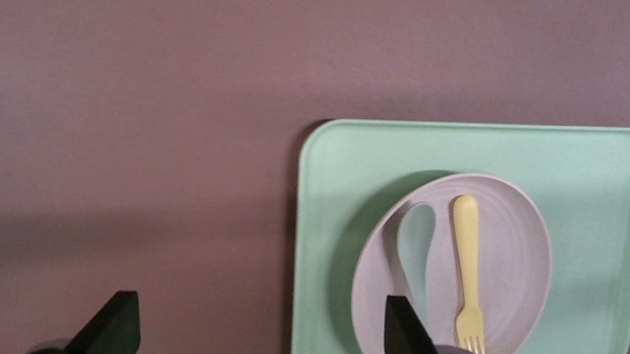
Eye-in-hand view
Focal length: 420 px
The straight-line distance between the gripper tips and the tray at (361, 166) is 19 centimeters.
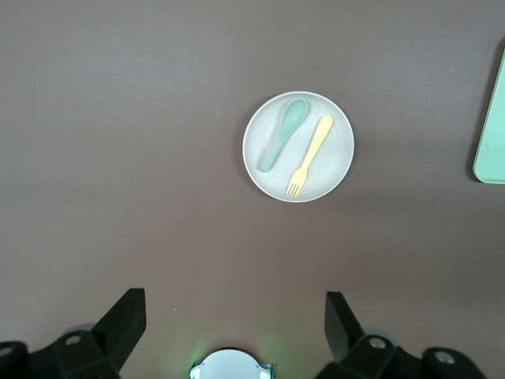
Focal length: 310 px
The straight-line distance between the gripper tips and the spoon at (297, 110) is 43 centimeters.
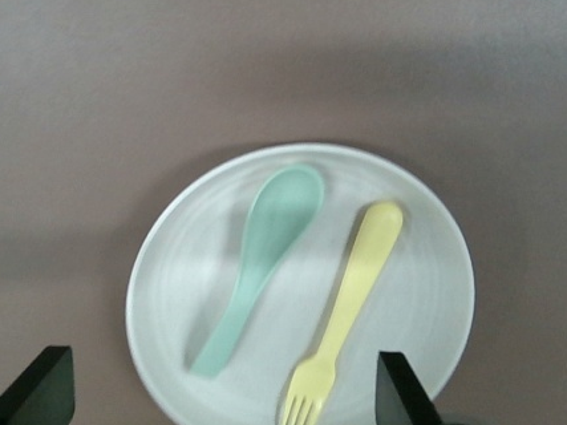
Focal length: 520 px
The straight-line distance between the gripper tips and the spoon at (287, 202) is 13 centimeters.
